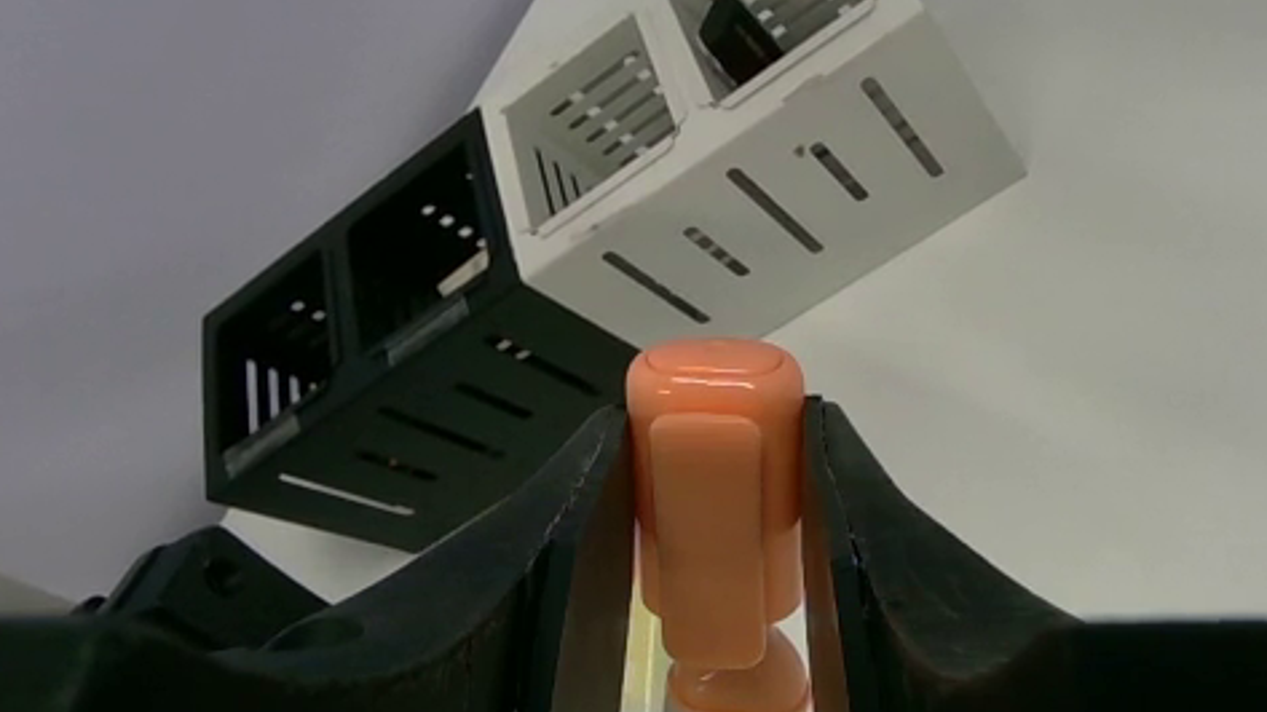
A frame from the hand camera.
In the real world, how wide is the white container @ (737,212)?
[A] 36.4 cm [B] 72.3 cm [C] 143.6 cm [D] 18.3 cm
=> D
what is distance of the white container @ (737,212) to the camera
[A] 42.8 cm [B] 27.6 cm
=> A
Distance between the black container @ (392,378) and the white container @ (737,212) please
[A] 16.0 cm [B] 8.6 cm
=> A
